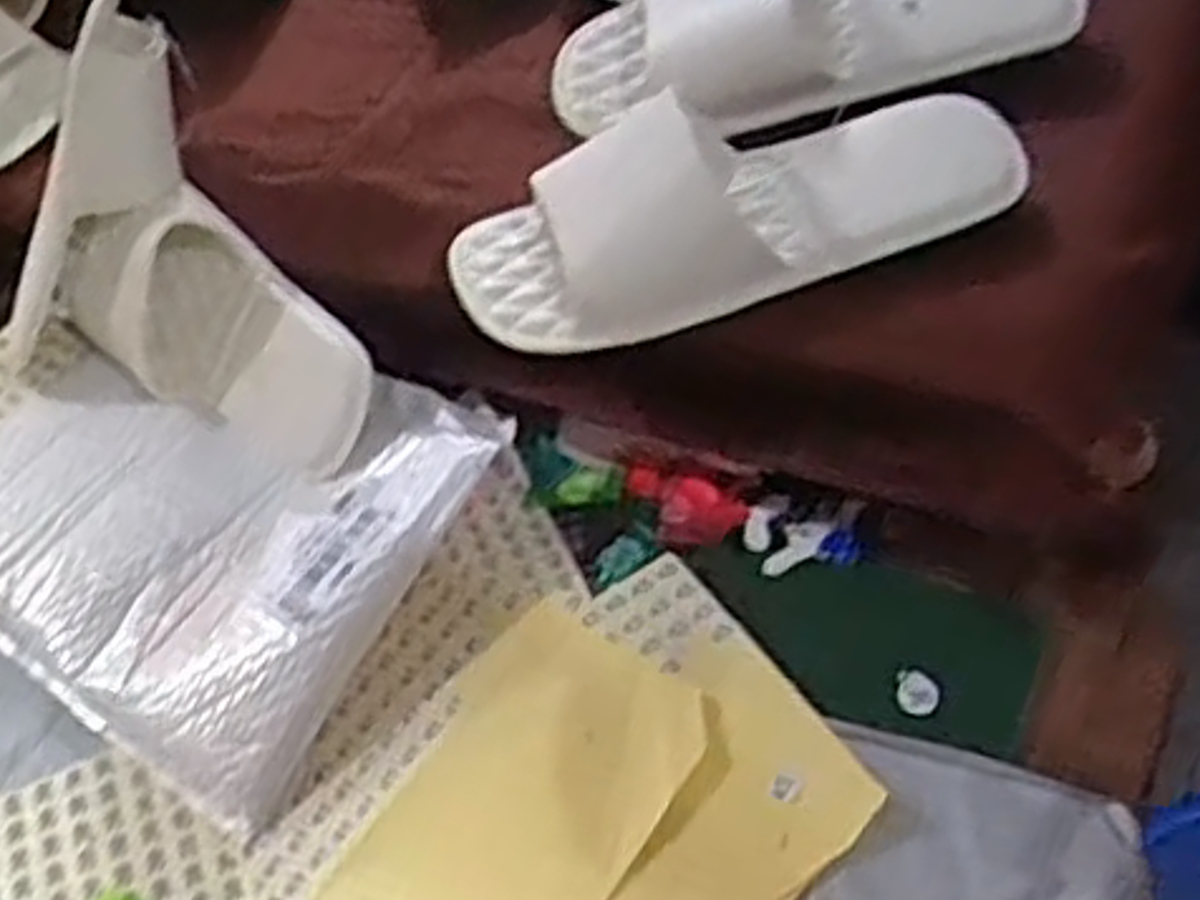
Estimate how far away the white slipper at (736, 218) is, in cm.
63.8
